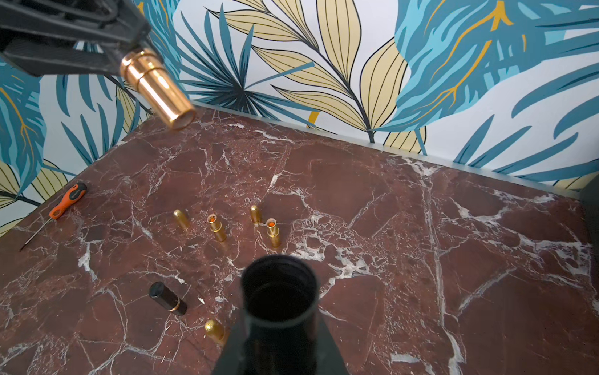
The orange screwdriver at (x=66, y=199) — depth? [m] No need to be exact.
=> About 0.48 m from the camera.
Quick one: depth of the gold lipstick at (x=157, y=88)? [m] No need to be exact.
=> Depth: 0.11 m.
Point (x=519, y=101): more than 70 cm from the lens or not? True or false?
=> False
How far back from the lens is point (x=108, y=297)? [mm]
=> I'd estimate 381 mm.
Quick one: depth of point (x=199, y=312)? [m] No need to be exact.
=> It's roughly 0.36 m from the lens.
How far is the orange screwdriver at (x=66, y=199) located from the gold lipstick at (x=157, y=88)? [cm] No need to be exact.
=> Close to 58 cm.
